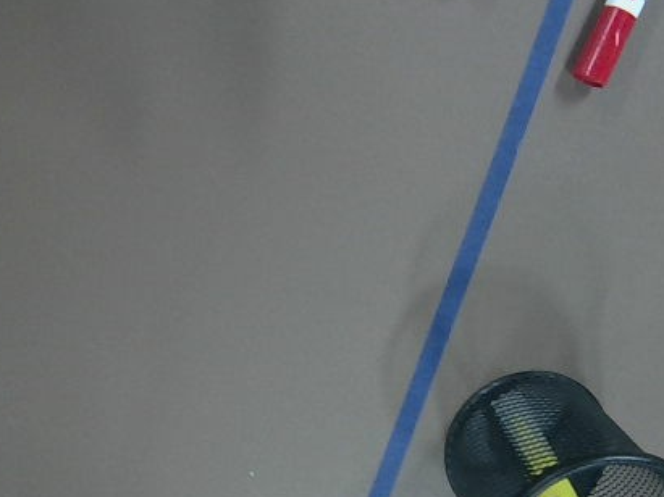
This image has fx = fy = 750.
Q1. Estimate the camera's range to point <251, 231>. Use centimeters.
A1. I'd say 32.9 centimeters.

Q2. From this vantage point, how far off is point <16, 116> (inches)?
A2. It's 12.4 inches away.

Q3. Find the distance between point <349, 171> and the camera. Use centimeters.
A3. Estimated at 32.6 centimeters.

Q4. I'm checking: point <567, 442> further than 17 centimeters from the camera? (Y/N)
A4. Y

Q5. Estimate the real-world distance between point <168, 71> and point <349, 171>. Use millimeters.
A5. It's about 84 millimeters.

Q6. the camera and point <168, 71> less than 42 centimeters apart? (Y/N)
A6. Y

